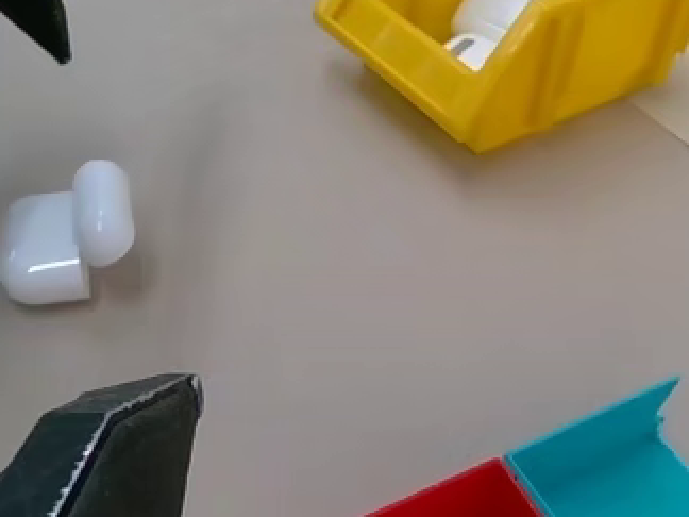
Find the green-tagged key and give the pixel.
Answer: Green-tagged key not found.
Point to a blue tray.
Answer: [632, 469]
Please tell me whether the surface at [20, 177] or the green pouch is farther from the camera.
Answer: Not in the image.
